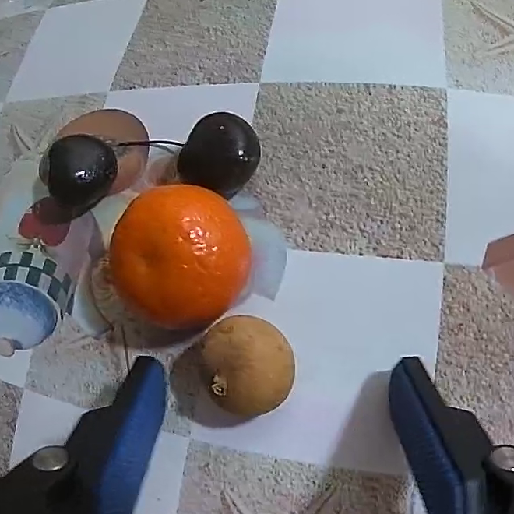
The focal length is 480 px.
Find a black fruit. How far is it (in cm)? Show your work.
Pixel: (221, 153)
Edges: (188, 136), (254, 171)
Size in the image = sqrt((254 - 188)^2 + (171 - 136)^2) = 75 px
Real size: about 2.3 cm
Depth = focal length * real size / size in the image = 480 * 2.3 / 75 = 14.7 cm
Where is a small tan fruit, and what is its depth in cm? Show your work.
Pixel: (247, 357)
Edges: (239, 315), (260, 414)
Size in the image = sqrt((260 - 239)^2 + (414 - 315)^2) = 101 px
Real size: about 2.6 cm
Depth = focal length * real size / size in the image = 480 * 2.6 / 101 = 12.4 cm
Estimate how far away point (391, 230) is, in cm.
14.0
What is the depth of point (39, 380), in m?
0.15
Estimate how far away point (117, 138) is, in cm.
17.6
